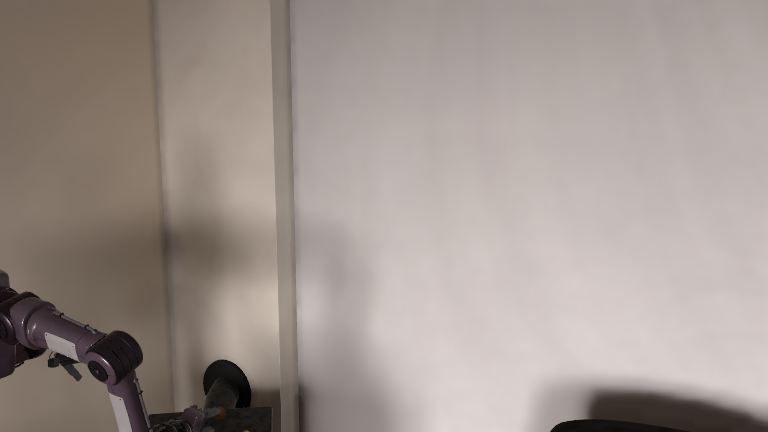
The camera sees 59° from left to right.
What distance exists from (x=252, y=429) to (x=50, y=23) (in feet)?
5.009

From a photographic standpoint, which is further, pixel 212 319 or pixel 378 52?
pixel 212 319

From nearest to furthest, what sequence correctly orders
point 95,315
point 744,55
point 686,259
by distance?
point 744,55, point 686,259, point 95,315

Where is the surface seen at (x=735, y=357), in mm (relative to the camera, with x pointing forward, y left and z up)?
(2007, -1031, -415)

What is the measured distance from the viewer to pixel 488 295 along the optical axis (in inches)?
92.43

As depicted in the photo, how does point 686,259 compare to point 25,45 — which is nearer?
point 686,259

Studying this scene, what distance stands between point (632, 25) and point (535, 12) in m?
0.296

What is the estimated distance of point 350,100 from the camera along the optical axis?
2.490 m

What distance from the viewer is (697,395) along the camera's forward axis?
207.3cm

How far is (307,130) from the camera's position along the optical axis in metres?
2.598

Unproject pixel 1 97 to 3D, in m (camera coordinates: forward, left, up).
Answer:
(2.200, 1.230, 0.381)

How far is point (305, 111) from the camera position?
2590 mm

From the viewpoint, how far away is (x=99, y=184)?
8.394 ft

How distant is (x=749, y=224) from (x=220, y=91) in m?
1.859

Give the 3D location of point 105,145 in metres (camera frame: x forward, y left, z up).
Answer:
(2.569, 1.046, 0.265)

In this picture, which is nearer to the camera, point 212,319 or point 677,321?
point 677,321

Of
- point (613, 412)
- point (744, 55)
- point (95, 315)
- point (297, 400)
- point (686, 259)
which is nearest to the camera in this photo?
point (744, 55)

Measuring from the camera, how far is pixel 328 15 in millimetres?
2481

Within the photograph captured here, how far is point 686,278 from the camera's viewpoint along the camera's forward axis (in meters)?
2.038

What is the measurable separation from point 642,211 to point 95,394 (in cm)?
208.4

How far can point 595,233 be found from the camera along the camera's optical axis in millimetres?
2145

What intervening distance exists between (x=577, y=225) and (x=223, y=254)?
1.377 metres

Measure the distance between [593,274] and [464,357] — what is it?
55.7 centimetres
